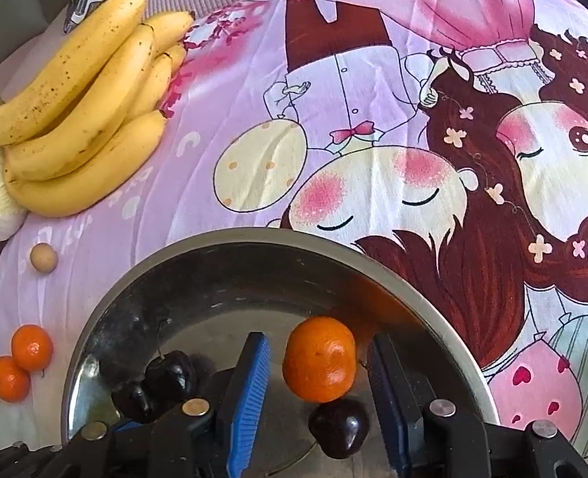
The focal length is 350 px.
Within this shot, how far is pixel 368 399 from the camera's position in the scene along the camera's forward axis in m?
0.146

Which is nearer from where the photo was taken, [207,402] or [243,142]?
[207,402]

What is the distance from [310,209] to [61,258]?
0.701 ft

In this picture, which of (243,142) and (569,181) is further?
(243,142)

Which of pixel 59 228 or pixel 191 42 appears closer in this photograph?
pixel 59 228

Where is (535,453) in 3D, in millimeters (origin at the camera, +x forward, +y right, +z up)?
(53, 54, -48)

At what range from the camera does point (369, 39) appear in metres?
0.225

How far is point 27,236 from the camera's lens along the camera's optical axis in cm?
26.4

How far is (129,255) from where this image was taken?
21.3 cm

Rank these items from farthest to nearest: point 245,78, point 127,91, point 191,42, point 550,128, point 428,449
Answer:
point 191,42, point 245,78, point 127,91, point 550,128, point 428,449

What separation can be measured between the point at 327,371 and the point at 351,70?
0.629 feet

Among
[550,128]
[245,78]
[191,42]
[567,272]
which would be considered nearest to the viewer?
[567,272]

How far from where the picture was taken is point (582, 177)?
5.57 inches

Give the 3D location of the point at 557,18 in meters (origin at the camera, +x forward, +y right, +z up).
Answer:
(0.181, 0.214, 0.188)

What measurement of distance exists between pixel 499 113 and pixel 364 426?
0.185 meters

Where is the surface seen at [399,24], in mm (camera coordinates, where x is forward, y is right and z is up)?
(224, 79, 168)

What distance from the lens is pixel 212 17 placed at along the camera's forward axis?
0.306 metres

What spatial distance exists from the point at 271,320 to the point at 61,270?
0.624 ft

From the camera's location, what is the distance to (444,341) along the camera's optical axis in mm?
119

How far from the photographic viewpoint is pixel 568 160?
147mm

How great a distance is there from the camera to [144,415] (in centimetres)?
16.1

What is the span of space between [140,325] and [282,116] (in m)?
0.157

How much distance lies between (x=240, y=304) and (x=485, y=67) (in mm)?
216
